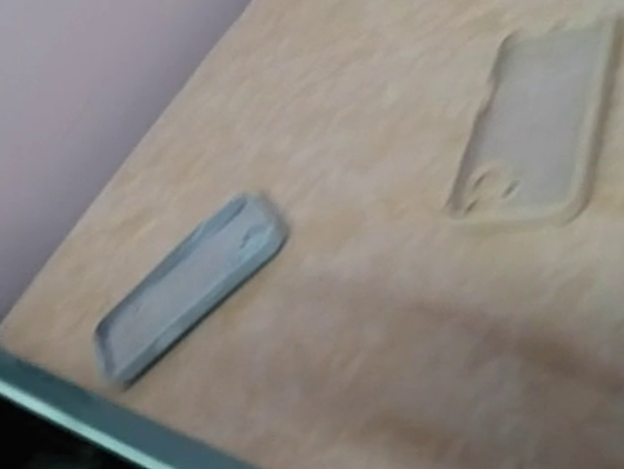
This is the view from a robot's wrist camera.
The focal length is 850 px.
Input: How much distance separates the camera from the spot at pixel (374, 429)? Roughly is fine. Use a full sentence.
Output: Along the camera's viewing axis, the spot at pixel (374, 429) is 39 centimetres out.
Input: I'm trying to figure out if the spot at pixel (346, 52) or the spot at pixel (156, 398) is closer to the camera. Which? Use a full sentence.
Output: Of the spot at pixel (346, 52) and the spot at pixel (156, 398), the one in front from the camera's view is the spot at pixel (156, 398).
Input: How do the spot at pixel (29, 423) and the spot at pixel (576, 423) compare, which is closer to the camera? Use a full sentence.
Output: In the depth comparison of the spot at pixel (29, 423) and the spot at pixel (576, 423), the closer one is the spot at pixel (29, 423).
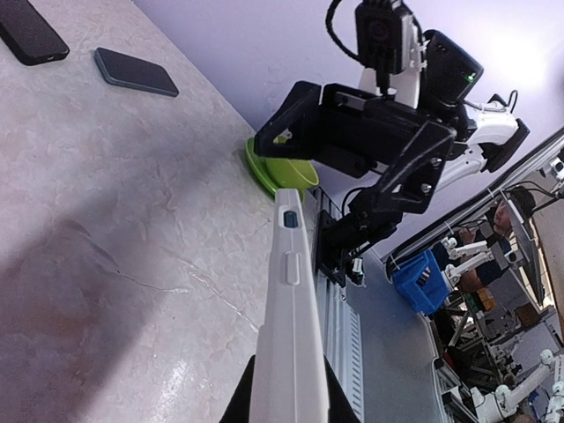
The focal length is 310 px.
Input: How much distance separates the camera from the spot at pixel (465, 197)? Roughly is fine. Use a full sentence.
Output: Along the camera's viewing axis, the spot at pixel (465, 197) is 72 centimetres out.
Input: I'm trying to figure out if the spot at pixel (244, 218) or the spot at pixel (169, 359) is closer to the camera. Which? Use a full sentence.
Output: Of the spot at pixel (244, 218) and the spot at pixel (169, 359), the one in front from the camera's view is the spot at pixel (169, 359).
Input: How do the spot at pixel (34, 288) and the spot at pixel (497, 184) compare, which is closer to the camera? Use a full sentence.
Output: In the depth comparison of the spot at pixel (34, 288) and the spot at pixel (497, 184), the closer one is the spot at pixel (34, 288).
